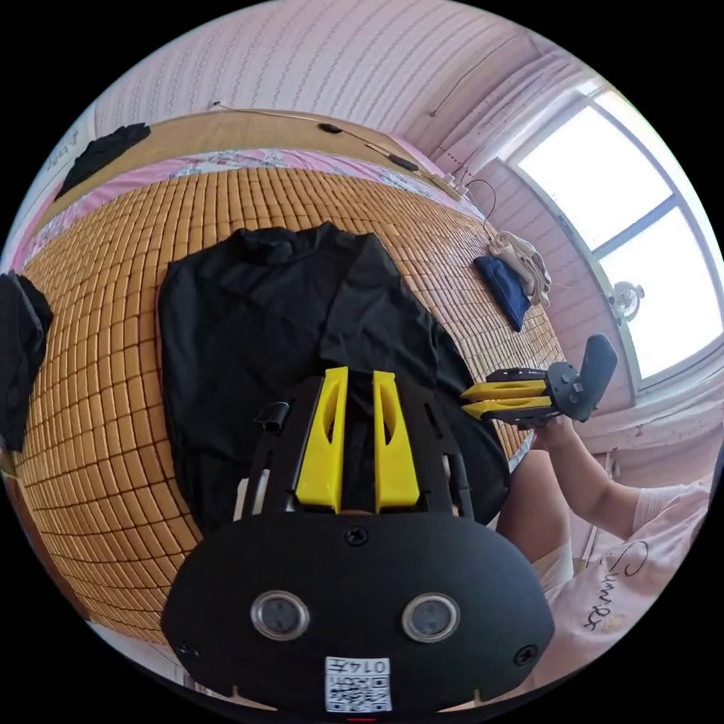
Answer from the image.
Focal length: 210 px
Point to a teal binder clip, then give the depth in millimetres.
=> No teal binder clip in this image
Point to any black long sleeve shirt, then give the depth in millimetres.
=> (x=248, y=340), 235 mm
